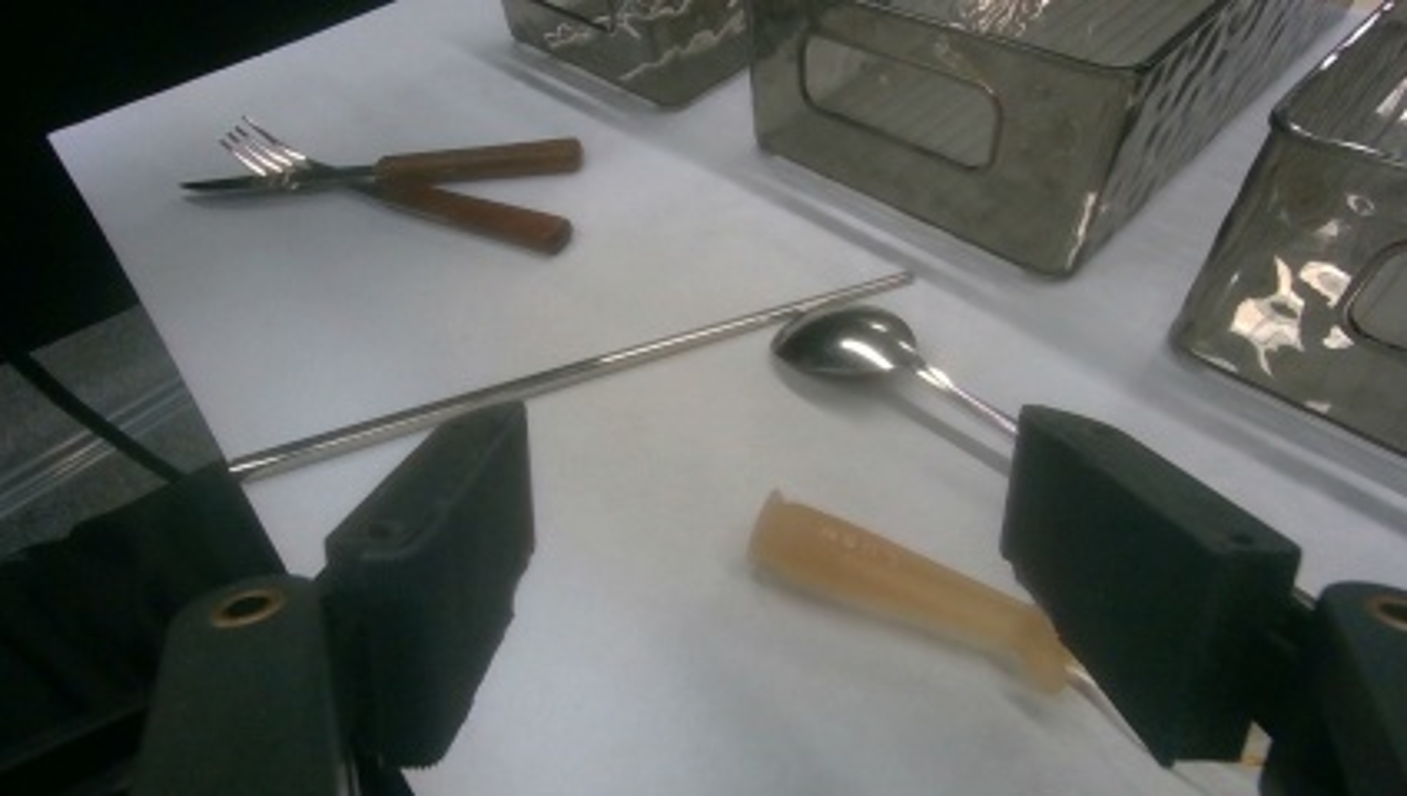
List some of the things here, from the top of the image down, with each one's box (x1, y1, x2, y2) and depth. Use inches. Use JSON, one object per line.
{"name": "gray transparent plastic bin", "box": [750, 0, 1347, 275], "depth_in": 8.7}
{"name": "gray transparent plastic bin", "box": [1171, 3, 1407, 454], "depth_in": 7.3}
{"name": "metal spoon", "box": [773, 305, 1015, 438], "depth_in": 9.2}
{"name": "tan handled tool", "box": [750, 494, 1075, 693], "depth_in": 7.1}

